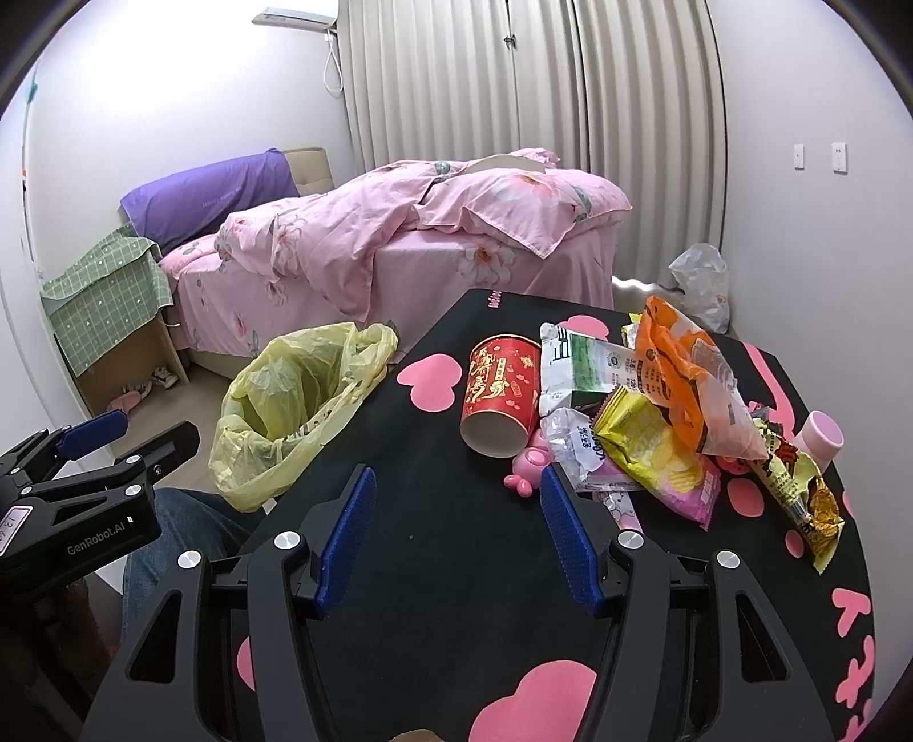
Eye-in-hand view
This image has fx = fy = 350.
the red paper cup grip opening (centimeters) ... 5.4
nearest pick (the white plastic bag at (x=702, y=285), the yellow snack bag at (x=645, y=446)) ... yellow snack bag
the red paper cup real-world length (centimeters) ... 10.2
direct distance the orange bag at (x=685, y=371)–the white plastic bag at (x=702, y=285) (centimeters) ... 169.2
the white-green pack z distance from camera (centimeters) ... 25.8
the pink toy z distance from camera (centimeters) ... 23.3
